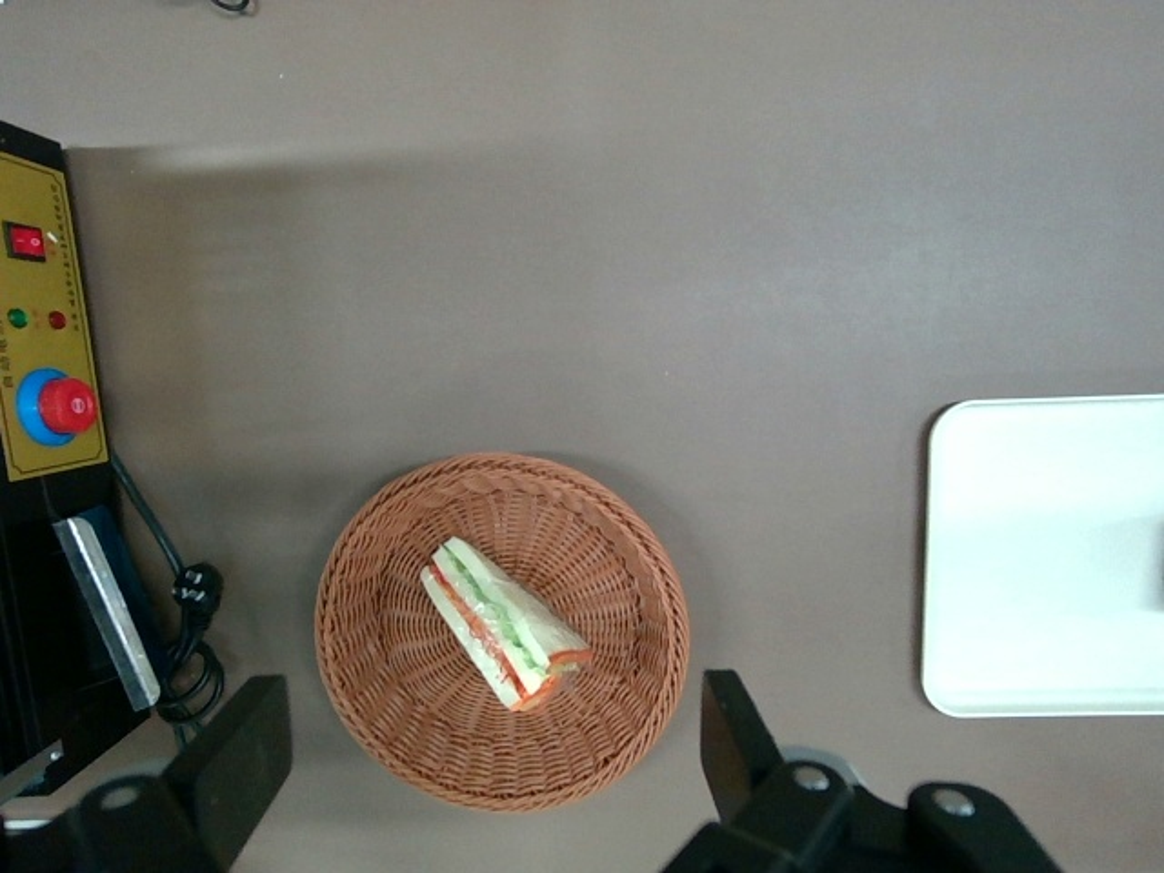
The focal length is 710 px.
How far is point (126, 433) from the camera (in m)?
0.59
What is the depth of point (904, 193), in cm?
54.0
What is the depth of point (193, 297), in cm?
57.7
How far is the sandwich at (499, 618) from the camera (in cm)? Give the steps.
Actual size ≈ 6.3 cm
Edge pixels: (465, 652), (527, 591)
Size in the image = √((527 - 465)² + (652 - 591)²) = 87 px
Depth = focal length · actual size / size in the image = 710 · 6.3 / 87 = 51.4 cm
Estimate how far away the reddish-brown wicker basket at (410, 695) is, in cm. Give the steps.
Actual size ≈ 29.0 cm
Edge pixels: (317, 632), (688, 632)
Size in the image = 688 - 317 = 371 px
Depth = focal length · actual size / size in the image = 710 · 29.0 / 371 = 55.5 cm
